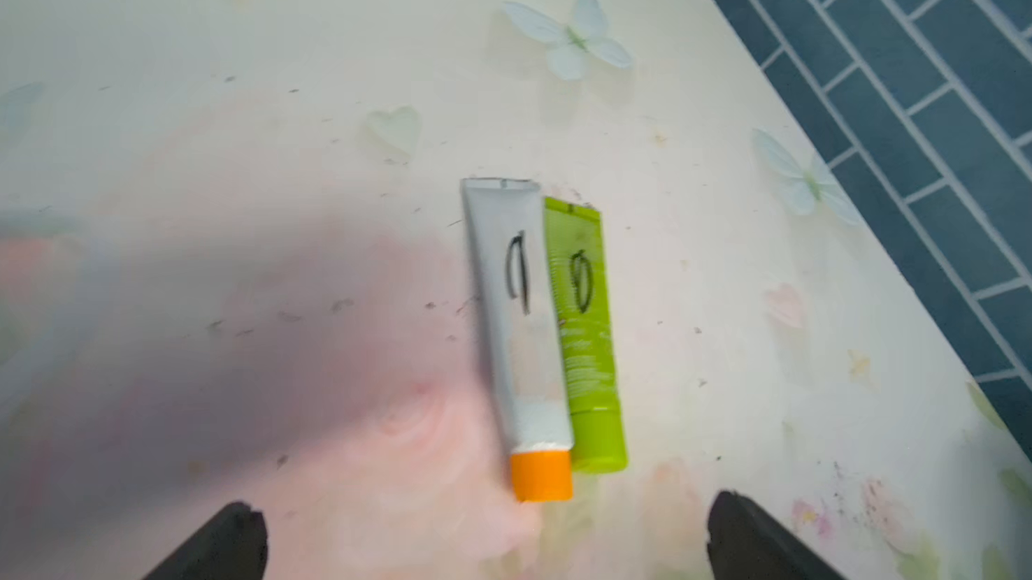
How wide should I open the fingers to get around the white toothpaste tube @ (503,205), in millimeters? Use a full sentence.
The white toothpaste tube @ (503,205) is roughly 36 mm across.
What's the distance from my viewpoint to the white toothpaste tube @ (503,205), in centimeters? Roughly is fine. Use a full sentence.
From the lens, the white toothpaste tube @ (503,205) is about 27 cm away.
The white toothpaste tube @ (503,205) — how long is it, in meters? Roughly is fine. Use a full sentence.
Physically, the white toothpaste tube @ (503,205) is about 0.16 m in length.
